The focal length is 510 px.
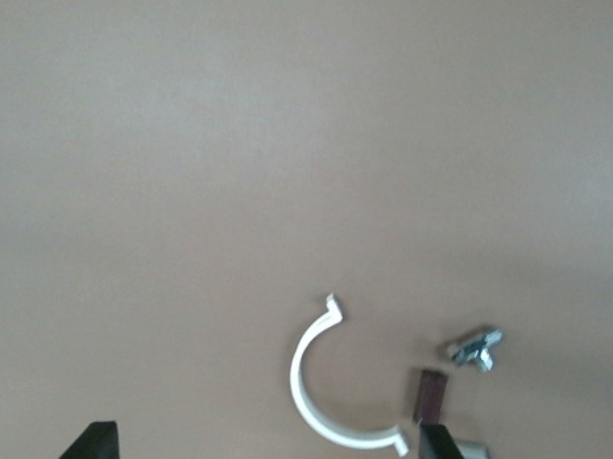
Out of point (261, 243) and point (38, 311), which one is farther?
point (38, 311)

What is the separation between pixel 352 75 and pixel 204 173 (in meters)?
0.194

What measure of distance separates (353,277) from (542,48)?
306mm

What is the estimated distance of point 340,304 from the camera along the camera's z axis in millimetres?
578

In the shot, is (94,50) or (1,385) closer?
(94,50)

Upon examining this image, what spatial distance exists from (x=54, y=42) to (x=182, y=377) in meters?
0.415

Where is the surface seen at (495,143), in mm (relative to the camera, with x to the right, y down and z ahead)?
(198, -90, 544)

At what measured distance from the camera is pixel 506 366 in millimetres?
564

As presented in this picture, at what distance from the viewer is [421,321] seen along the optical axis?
570mm

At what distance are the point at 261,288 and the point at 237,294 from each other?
0.029 meters

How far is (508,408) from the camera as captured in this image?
56.9cm

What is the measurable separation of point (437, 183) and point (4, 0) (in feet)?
1.732

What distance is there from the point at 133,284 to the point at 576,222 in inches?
19.73

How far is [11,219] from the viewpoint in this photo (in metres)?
0.613

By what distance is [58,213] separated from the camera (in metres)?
0.605

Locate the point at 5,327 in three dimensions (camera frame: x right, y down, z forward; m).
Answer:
(-0.379, 0.124, 0.629)

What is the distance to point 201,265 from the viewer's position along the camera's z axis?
0.592 meters

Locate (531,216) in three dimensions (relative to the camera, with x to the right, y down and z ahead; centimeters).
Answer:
(24.0, -1.3, 54.6)

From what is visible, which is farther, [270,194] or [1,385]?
[1,385]

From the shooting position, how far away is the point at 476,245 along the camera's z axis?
55.6 cm

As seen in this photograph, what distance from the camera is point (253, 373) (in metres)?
0.599
